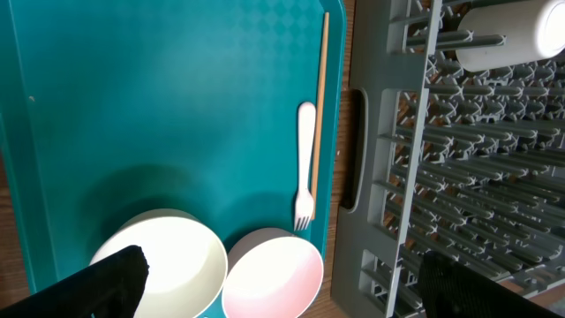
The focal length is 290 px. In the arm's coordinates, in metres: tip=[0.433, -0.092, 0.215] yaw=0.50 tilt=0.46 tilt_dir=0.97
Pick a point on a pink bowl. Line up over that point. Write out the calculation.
Pink bowl: at (274, 274)
Where the gripper would land: (194, 142)
Offset right in the image ≈ 0.087 m
Offset up in the image ≈ -0.176 m
Image right, in the arm's axes = (cos(yaw), sin(yaw)) = (cos(0.50), sin(0.50)) = (0.878, 0.479)
Image up, in the arm's axes = (-sin(yaw), cos(yaw)) = (-0.479, 0.878)
Move = offset right × image right + offset up × image up = 0.087 × (0.878, 0.479) + (-0.176) × (-0.479, 0.878) = (0.161, -0.113) m
Goal = tip + move = (0.433, -0.092) + (0.161, -0.113) = (0.594, -0.205) m
Length of the move = √(0.161² + (-0.113)²) = 0.197 m
Lined up to begin with (within 0.02 m)? 0.197 ≥ 0.02, so no
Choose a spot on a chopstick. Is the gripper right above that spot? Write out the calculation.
Chopstick: at (321, 79)
Where the gripper would land: (194, 142)
Offset right in the image ≈ 0.140 m
Offset up in the image ≈ 0.062 m
Image right, in the arm's axes = (cos(yaw), sin(yaw)) = (cos(0.50), sin(0.50)) = (0.878, 0.479)
Image up, in the arm's axes = (-sin(yaw), cos(yaw)) = (-0.479, 0.878)
Move = offset right × image right + offset up × image up = 0.140 × (0.878, 0.479) + 0.062 × (-0.479, 0.878) = (0.093, 0.121) m
Goal = tip + move = (0.433, -0.092) + (0.093, 0.121) = (0.526, 0.029) m
Length of the move = √(0.093² + 0.121²) = 0.153 m
Lined up (within 0.02 m)? 0.153 ≥ 0.02, so no
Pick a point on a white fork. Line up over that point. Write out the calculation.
White fork: at (304, 163)
Where the gripper would land: (194, 142)
Offset right in the image ≈ 0.121 m
Offset up in the image ≈ -0.032 m
Image right, in the arm's axes = (cos(yaw), sin(yaw)) = (cos(0.50), sin(0.50)) = (0.878, 0.479)
Image up, in the arm's axes = (-sin(yaw), cos(yaw)) = (-0.479, 0.878)
Move = offset right × image right + offset up × image up = 0.121 × (0.878, 0.479) + (-0.032) × (-0.479, 0.878) = (0.122, 0.030) m
Goal = tip + move = (0.433, -0.092) + (0.122, 0.030) = (0.555, -0.062) m
Length of the move = √(0.122² + 0.030²) = 0.126 m
Lined up to begin with (within 0.02 m)? 0.126 ≥ 0.02, so no
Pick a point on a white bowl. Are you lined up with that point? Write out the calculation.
White bowl: at (168, 260)
Where the gripper would land: (194, 142)
Offset right in the image ≈ -0.036 m
Offset up in the image ≈ -0.124 m
Image right, in the arm's axes = (cos(yaw), sin(yaw)) = (cos(0.50), sin(0.50)) = (0.878, 0.479)
Image up, in the arm's axes = (-sin(yaw), cos(yaw)) = (-0.479, 0.878)
Move = offset right × image right + offset up × image up = -0.036 × (0.878, 0.479) + (-0.124) × (-0.479, 0.878) = (0.028, -0.126) m
Goal = tip + move = (0.433, -0.092) + (0.028, -0.126) = (0.461, -0.218) m
Length of the move = √(0.028² + (-0.126)²) = 0.129 m
Lined up (within 0.02 m)? 0.129 ≥ 0.02, so no
